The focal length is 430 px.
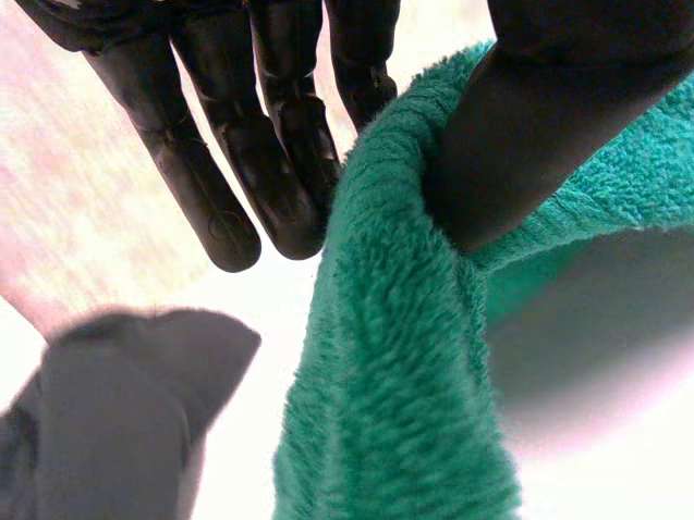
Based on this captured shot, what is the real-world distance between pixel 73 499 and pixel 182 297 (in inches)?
17.65

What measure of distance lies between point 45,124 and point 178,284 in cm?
28.9

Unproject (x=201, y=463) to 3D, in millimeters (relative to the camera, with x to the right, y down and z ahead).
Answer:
(-115, 162, 335)

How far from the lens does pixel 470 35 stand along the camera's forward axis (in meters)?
0.797

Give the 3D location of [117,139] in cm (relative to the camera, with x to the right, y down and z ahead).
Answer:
(-32.9, -17.2, 61.0)

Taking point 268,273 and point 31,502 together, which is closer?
point 31,502

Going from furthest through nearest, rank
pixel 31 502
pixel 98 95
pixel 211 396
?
1. pixel 98 95
2. pixel 211 396
3. pixel 31 502

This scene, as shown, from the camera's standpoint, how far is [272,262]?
0.619 metres

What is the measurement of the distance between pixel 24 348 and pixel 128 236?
20.6cm

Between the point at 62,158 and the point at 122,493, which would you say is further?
the point at 62,158

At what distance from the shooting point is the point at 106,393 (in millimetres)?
273

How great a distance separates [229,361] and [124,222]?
0.391 meters

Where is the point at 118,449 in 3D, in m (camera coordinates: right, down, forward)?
(-0.137, 0.114, 0.253)

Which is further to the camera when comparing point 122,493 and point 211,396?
point 211,396

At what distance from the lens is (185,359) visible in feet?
1.151

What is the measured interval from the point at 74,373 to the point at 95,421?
39mm

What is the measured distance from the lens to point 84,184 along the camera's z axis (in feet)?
2.009

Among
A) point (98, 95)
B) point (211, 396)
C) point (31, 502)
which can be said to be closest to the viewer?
point (31, 502)

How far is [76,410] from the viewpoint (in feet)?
0.856

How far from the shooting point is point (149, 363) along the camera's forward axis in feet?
1.114

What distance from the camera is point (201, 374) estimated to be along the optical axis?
346 millimetres

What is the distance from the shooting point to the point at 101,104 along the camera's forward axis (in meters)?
0.589

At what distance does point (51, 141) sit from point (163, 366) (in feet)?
1.411
